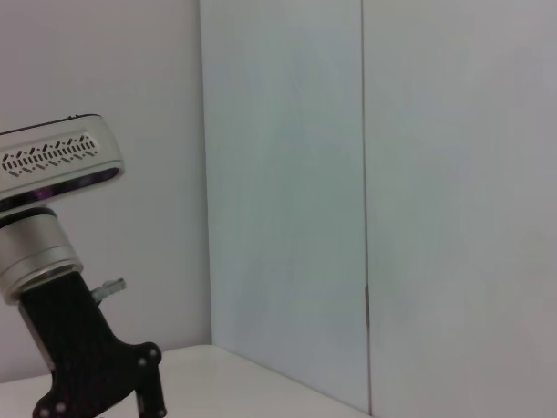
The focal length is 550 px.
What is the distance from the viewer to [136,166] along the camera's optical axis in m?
0.905

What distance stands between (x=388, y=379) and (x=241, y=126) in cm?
42.4

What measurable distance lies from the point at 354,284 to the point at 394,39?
0.273 m

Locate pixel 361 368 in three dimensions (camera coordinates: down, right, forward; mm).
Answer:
(185, 97, 643)

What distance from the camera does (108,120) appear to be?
878mm

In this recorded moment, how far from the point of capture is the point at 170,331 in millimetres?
936

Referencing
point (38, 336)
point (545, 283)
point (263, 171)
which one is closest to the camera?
point (38, 336)

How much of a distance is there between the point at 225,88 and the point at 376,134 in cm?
34.8

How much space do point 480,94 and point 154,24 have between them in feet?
1.998

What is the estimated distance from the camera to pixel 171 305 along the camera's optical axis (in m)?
0.937

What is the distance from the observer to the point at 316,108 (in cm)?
67.9

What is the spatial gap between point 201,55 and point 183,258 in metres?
0.347

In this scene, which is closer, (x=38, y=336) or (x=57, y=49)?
(x=38, y=336)

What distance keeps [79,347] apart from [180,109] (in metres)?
0.654

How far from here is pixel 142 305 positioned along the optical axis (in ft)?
2.989

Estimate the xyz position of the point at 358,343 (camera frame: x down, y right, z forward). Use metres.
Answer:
(0.157, 0.094, 0.645)

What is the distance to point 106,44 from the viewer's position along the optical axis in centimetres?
87.7

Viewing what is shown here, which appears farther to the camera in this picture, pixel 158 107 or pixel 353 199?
pixel 158 107

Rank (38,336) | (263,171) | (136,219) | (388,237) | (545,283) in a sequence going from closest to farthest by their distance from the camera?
(38,336)
(545,283)
(388,237)
(263,171)
(136,219)

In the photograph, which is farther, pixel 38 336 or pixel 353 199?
pixel 353 199

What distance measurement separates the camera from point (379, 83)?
586 mm

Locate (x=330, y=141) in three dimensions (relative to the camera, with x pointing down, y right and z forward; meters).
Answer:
(-0.080, 0.062, 0.661)

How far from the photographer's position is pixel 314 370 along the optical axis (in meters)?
0.719
